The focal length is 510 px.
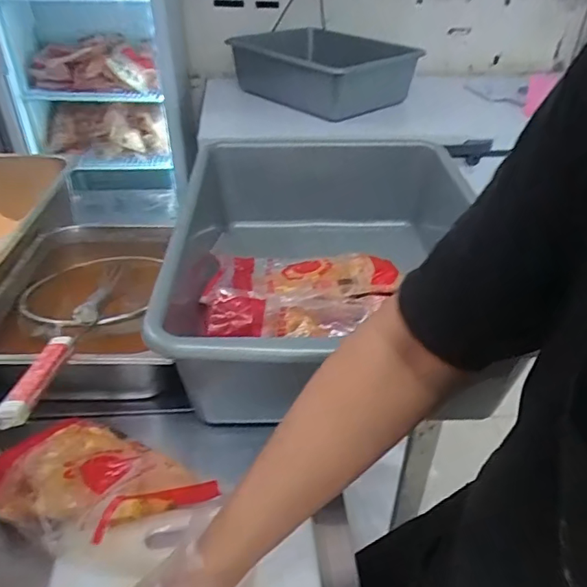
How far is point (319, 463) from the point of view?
374 millimetres

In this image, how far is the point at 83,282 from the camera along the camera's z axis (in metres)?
0.806

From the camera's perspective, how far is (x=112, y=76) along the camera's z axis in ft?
5.629

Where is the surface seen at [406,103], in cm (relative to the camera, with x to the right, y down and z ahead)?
(40.2, -67.7, 181.4)

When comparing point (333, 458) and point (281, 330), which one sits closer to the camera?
point (333, 458)

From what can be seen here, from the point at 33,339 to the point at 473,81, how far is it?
79.53 inches

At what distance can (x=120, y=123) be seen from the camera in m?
1.782

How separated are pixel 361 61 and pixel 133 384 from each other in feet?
4.328

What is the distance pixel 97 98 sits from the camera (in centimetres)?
170.3

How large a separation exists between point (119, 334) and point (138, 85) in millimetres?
1430

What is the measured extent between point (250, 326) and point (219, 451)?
157mm

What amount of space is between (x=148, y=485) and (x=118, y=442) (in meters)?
0.097

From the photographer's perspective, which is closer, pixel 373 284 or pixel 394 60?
pixel 373 284

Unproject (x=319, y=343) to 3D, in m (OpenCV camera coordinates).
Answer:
(0.026, 0.049, 0.503)

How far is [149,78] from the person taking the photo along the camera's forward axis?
1.823 m

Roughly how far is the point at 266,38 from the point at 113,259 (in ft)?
5.113

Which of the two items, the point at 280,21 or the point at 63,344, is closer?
the point at 63,344

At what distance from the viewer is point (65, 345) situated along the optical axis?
57.7 centimetres

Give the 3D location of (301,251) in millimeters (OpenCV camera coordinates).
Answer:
(17, -89, 1087)

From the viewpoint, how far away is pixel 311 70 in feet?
5.192

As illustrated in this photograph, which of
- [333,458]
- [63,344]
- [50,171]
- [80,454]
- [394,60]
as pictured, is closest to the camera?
[333,458]

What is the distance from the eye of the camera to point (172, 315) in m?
0.742

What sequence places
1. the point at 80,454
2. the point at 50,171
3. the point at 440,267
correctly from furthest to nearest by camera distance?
1. the point at 50,171
2. the point at 80,454
3. the point at 440,267
